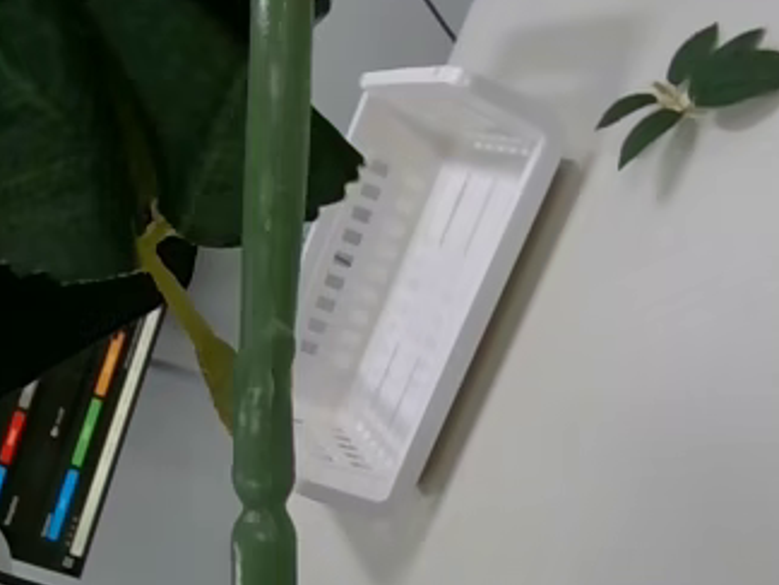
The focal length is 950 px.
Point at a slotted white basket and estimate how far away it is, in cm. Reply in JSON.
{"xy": [417, 314], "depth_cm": 92.2}
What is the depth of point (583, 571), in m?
0.59
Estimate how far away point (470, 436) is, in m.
0.77
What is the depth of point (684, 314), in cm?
57.5
